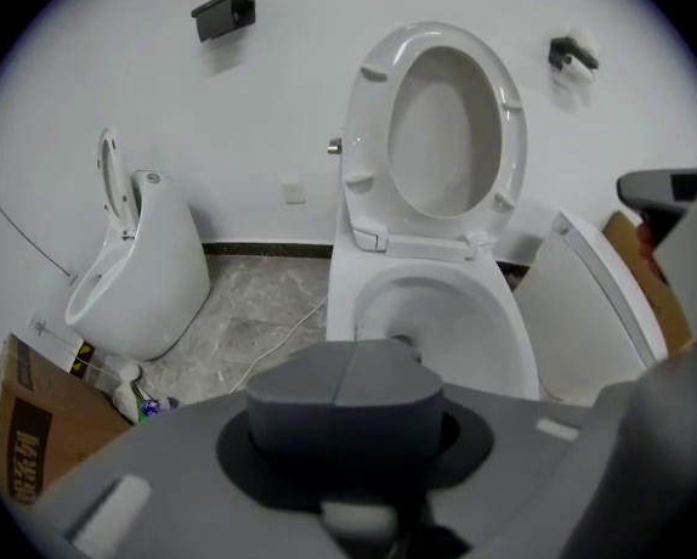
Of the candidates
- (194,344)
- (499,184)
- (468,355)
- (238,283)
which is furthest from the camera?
(238,283)

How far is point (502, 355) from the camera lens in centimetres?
25.1

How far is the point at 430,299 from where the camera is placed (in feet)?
1.426

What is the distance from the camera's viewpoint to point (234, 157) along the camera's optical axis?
601mm

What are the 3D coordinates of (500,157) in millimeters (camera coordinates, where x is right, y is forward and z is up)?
(268, 234, 220)

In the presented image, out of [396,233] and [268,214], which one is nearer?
[396,233]

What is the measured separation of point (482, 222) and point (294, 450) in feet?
1.462

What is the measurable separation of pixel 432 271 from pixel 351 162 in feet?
0.875

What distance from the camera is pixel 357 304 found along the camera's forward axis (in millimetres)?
291

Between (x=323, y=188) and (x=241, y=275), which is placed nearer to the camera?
(x=323, y=188)

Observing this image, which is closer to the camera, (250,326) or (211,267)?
(250,326)

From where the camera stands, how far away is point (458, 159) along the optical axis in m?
0.300

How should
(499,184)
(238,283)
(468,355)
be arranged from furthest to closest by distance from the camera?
(238,283)
(468,355)
(499,184)

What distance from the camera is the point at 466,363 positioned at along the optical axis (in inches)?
12.46

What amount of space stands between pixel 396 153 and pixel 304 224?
58.4 cm

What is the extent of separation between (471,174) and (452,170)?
0.041m

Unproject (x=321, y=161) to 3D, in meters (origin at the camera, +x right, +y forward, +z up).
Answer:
(-0.100, 0.606, 0.435)

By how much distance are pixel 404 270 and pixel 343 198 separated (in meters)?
0.190

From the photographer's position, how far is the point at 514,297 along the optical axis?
727mm

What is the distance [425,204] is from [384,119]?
185 millimetres

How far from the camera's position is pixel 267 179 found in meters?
0.669

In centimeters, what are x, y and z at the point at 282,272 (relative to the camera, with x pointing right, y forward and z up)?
(-33.2, 89.2, 3.5)

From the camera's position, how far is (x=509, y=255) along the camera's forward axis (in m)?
0.809
